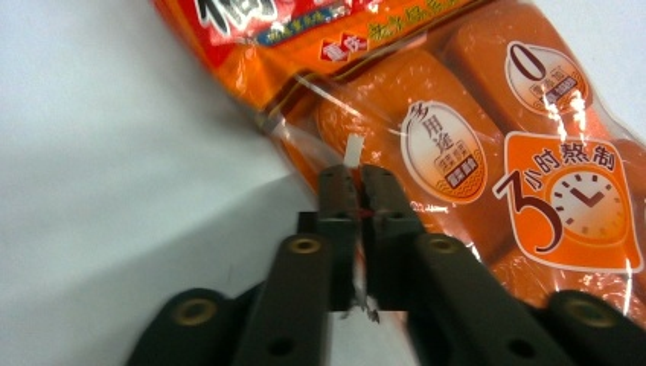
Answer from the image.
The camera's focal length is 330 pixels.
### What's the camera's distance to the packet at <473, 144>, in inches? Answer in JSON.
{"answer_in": 4.9}

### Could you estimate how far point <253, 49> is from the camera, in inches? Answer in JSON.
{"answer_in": 4.7}

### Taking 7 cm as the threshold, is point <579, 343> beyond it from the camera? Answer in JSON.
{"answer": false}

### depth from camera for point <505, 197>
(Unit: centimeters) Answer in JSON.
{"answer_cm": 12.1}

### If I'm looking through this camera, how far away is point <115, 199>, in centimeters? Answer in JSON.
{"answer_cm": 11.4}

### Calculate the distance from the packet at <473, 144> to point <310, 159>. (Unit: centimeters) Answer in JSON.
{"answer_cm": 6.3}

